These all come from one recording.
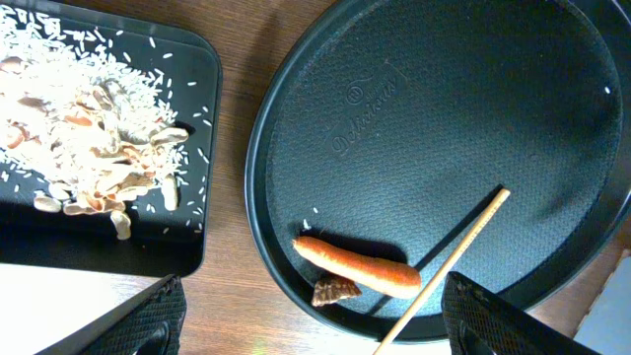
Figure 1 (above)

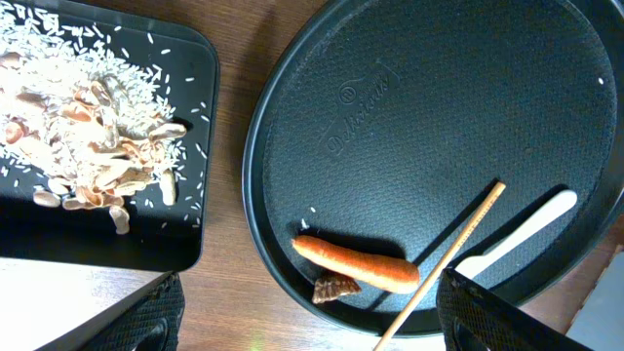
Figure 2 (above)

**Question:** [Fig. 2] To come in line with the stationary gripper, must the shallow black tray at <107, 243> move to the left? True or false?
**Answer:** False

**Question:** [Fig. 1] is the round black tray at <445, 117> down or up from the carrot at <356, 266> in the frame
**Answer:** Up

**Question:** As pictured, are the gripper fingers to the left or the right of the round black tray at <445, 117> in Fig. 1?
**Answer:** Left

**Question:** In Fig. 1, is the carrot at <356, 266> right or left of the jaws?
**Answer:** Right

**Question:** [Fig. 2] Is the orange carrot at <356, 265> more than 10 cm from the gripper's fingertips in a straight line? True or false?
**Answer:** True

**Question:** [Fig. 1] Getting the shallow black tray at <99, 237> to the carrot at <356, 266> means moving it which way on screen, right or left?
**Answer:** Right

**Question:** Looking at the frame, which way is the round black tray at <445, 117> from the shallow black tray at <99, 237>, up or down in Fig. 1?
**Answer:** Up

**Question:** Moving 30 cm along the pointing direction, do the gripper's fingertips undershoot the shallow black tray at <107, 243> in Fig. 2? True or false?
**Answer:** False

